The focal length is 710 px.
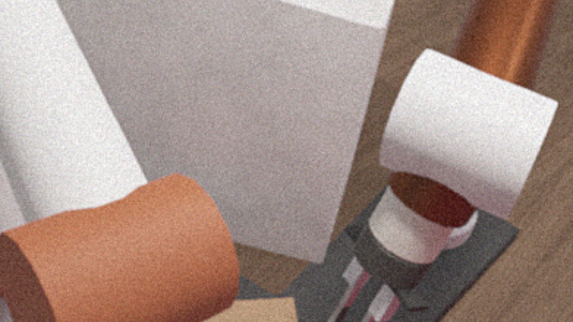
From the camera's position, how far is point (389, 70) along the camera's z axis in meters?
2.907

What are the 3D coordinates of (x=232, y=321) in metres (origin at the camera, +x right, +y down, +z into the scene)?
(-0.054, 0.169, 0.785)

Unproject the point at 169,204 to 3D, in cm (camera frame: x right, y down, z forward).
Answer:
(-5.6, 2.1, 36.9)

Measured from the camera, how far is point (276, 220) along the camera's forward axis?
93.9cm

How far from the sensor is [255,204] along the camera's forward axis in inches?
36.62

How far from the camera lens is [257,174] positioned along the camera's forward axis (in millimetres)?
900

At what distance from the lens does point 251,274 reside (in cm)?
94.1

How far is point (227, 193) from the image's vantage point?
0.931m

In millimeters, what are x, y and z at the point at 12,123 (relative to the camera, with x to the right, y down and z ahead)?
(-138, -20, 399)

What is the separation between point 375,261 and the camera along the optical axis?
24.18 inches

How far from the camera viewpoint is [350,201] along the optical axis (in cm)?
107.2

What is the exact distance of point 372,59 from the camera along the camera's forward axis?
2.509 feet

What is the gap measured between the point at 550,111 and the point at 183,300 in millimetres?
323
